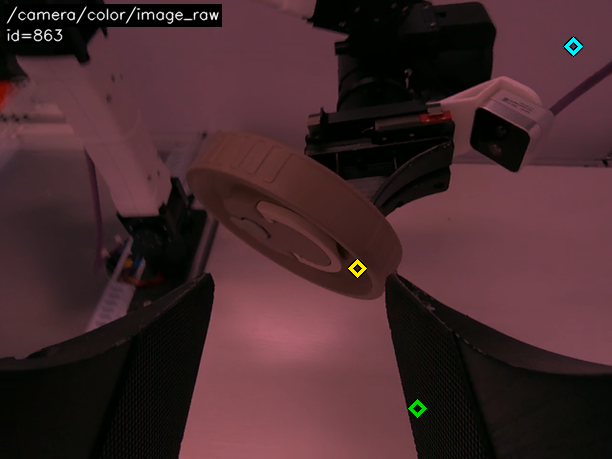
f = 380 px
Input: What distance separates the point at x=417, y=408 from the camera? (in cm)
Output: approx. 11.2 cm
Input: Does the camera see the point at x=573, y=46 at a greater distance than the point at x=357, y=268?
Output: yes
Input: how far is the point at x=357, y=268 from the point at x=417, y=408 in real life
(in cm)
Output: approx. 8.2 cm
